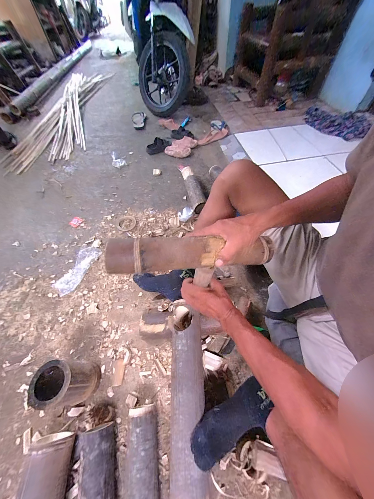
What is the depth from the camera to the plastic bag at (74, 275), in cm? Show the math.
Opposite edges: (97, 248), (59, 296)
Physical size parallel to the image plane: about 25.8 cm
Apparent size = sqrt((97 - 59)^2 + (296 - 248)^2) = 61 px
Focal length: about 170 px
Depth = focal length * physical size / apparent size = 170 * 25.8 / 61 = 71.9 cm
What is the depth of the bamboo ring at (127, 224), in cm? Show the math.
Opposite edges: (116, 223), (136, 223)
Physical size parallel to the image plane: about 10.0 cm
Apparent size = 136 - 116 = 20 px
Depth = focal length * physical size / apparent size = 170 * 10.0 / 20 = 85.0 cm
